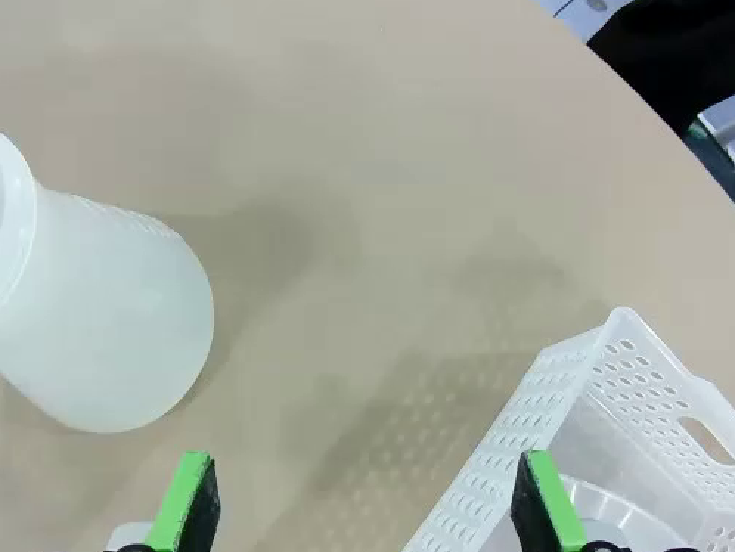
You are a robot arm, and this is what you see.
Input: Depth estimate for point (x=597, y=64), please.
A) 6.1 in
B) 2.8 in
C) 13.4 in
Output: C
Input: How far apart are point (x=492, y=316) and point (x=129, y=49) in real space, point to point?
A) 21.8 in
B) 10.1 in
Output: B
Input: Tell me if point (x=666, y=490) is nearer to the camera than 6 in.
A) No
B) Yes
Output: A
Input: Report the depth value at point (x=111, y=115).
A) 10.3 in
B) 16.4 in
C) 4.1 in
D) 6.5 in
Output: A
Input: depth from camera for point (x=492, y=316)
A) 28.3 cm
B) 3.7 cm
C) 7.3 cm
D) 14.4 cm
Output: A
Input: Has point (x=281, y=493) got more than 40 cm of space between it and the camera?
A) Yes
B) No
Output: B
